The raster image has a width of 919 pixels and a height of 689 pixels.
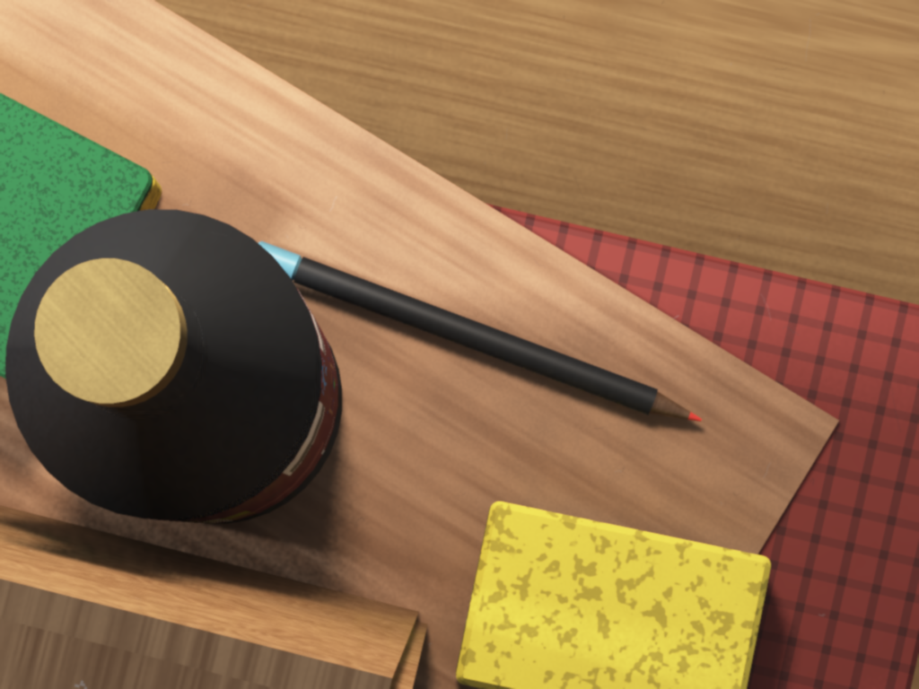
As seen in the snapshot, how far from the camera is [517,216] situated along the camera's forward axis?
924 millimetres

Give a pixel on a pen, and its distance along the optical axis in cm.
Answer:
(477, 335), 91.1 cm

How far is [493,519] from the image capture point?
2.922ft

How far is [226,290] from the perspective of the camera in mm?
701

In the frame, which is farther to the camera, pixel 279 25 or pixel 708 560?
pixel 279 25

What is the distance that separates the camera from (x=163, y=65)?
3.035ft

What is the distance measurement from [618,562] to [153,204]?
0.178 meters

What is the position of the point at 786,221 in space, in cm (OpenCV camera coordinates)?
(19.0, -7.2, 174.4)

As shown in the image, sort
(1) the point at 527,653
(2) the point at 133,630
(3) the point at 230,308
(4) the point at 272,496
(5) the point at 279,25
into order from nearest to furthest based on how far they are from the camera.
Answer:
(2) the point at 133,630, (3) the point at 230,308, (4) the point at 272,496, (1) the point at 527,653, (5) the point at 279,25

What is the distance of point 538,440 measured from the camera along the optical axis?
3.012 feet

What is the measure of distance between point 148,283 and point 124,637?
0.525ft

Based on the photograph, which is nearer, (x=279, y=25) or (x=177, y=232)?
(x=177, y=232)

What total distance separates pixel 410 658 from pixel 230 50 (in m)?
0.335

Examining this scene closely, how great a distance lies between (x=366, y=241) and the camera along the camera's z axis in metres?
0.922

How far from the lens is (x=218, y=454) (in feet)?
2.323

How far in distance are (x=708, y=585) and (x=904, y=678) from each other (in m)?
0.074

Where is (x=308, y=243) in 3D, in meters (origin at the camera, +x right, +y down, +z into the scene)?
(-0.046, -0.031, 0.922)

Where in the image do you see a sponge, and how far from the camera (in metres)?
(607, 607), 0.889 metres

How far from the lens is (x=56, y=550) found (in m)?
0.655
